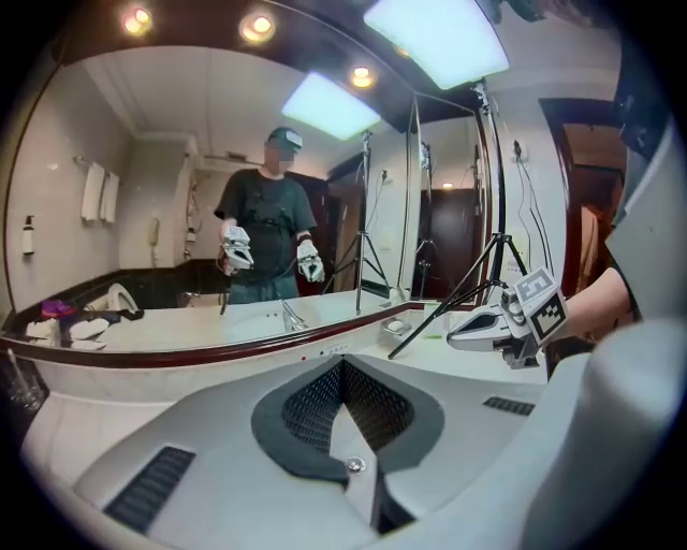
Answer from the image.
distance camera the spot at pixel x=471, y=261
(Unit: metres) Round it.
0.72
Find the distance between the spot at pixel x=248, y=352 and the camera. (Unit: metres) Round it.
0.29
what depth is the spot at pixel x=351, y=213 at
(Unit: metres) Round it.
1.76
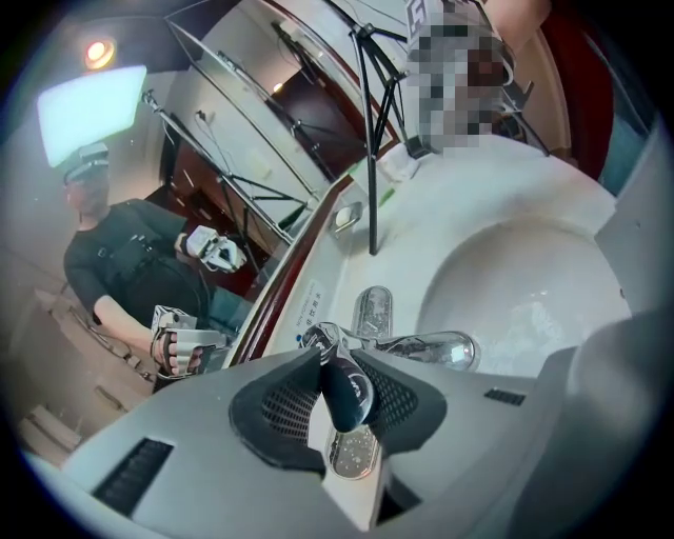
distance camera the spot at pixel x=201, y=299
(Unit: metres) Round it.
0.55
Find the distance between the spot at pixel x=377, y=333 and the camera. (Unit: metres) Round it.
0.21
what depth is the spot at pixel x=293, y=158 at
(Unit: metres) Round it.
0.67
